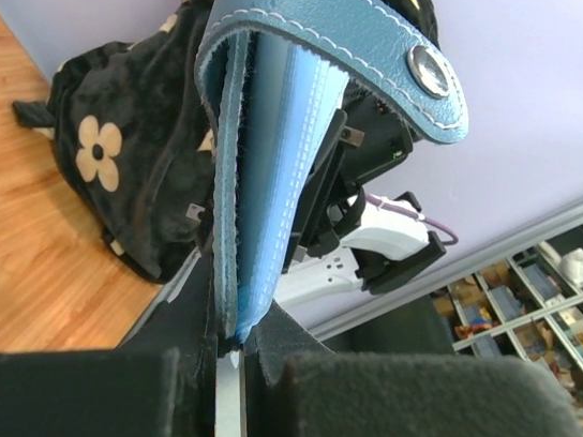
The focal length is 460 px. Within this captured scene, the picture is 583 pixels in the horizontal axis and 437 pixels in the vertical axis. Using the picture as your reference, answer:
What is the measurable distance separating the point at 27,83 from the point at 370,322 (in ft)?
7.93

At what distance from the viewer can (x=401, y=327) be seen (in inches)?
108.85

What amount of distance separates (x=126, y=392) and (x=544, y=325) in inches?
228.89

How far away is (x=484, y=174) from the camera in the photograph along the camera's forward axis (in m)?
0.84

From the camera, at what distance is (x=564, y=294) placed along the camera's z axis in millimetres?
5350

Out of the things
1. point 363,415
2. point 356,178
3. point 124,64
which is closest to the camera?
point 363,415

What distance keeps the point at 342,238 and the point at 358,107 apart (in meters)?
0.14

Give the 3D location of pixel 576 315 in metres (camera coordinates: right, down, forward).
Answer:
(2.838, 0.975, 5.011)

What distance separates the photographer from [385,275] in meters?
0.62

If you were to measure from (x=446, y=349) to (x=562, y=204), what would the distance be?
1931 mm

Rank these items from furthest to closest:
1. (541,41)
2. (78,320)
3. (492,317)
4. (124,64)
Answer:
(492,317) > (541,41) > (124,64) > (78,320)

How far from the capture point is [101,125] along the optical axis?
25.66 inches

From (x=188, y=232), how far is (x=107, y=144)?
0.19m

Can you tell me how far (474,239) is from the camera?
0.89 meters

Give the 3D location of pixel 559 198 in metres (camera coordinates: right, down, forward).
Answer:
(0.455, -0.034, 0.846)

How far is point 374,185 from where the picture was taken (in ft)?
2.83

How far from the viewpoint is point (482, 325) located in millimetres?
5655

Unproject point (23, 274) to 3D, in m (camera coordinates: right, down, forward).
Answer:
(-0.336, 0.071, 0.541)

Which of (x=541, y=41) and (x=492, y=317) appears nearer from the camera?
(x=541, y=41)

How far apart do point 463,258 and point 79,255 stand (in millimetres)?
675

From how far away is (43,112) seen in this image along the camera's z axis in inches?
27.27

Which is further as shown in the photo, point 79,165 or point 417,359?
point 79,165

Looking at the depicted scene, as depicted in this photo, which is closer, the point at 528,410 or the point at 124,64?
the point at 528,410
